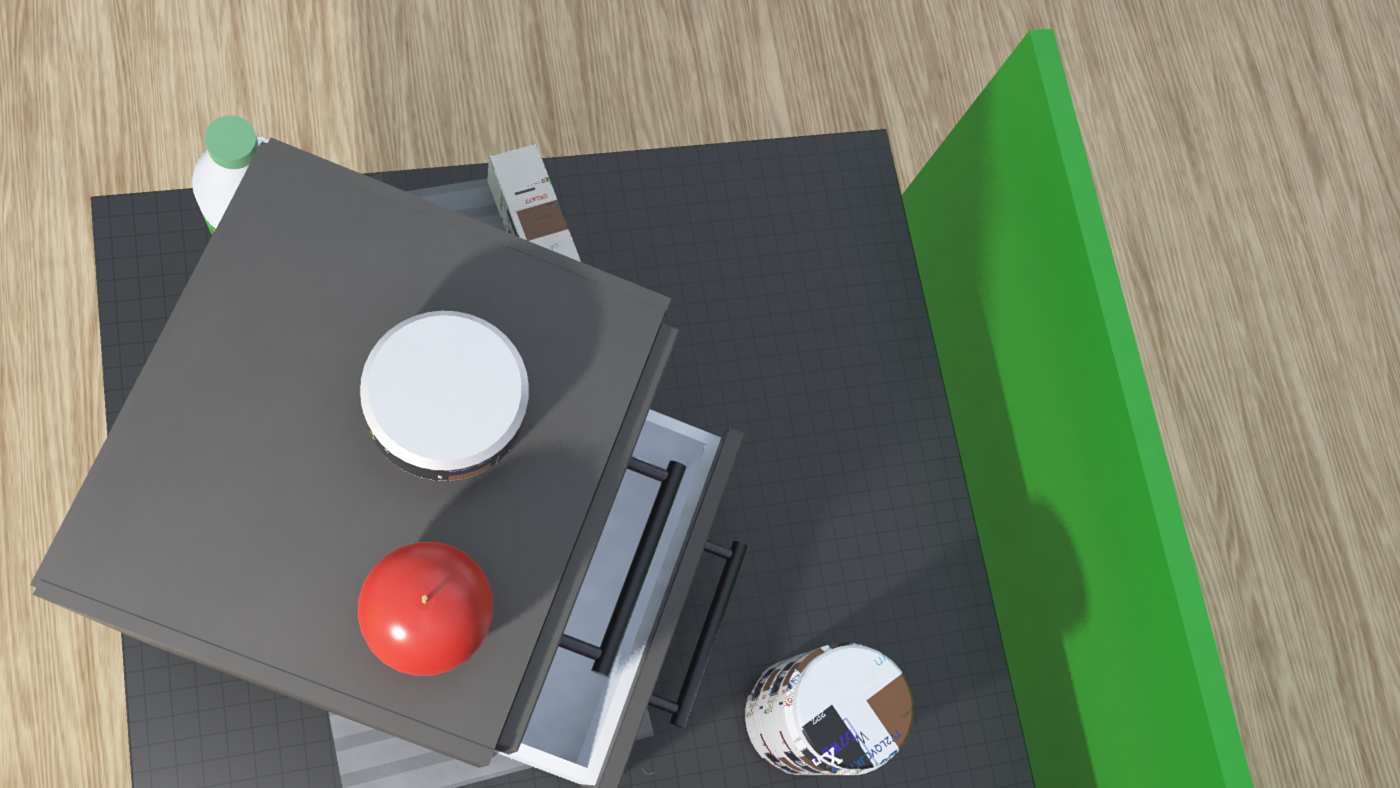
> Give me the range from the camera to the jar seen at (830,711). Report lengths in millimeters. Format: JSON
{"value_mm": 845}
> What's the depth of the can seen at (444,395) in this frame in millimeters? Format: JSON
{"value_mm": 684}
> What is the Euclidean distance between the can seen at (444,395) and pixel (643,634) in millimeters? Format: JSON
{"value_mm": 263}
> What is the depth separation between pixel (198,228) and pixel (1369,156), the farther of the two in millimeters? Format: JSON
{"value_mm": 949}
> I'd like to know which is nearer the camera: pixel (693,684) or pixel (379,574). Format: JSON
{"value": "pixel (379,574)"}
> Pixel (643,634) — depth in millimeters? Format: JSON
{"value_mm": 874}
> i need the depth for pixel (759,331)
Report lengths in millimeters. Format: JSON
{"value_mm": 1065}
